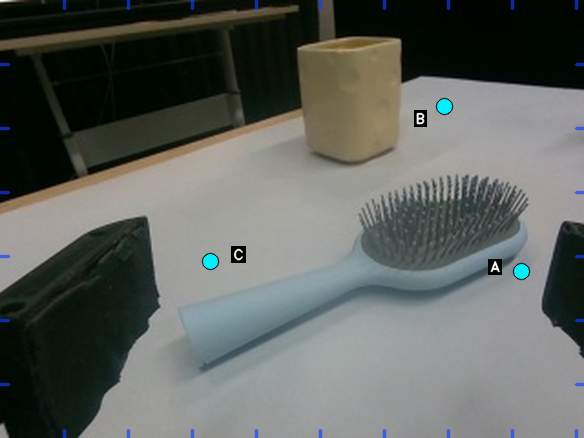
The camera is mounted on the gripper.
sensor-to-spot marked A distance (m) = 0.239
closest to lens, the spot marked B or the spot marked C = spot marked C
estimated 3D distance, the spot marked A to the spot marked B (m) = 0.373
